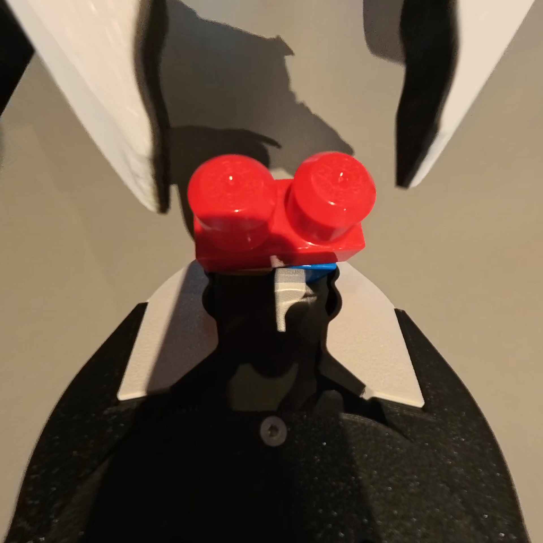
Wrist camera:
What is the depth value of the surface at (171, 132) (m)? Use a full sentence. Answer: From the lens, the surface at (171, 132) is about 0.167 metres away.
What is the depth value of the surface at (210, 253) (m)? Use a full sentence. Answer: From the lens, the surface at (210, 253) is about 0.081 metres away.
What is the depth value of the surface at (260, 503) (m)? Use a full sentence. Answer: From the lens, the surface at (260, 503) is about 0.039 metres away.
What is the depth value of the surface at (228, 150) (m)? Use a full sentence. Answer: From the lens, the surface at (228, 150) is about 0.166 metres away.
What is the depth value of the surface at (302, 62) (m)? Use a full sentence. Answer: From the lens, the surface at (302, 62) is about 0.191 metres away.
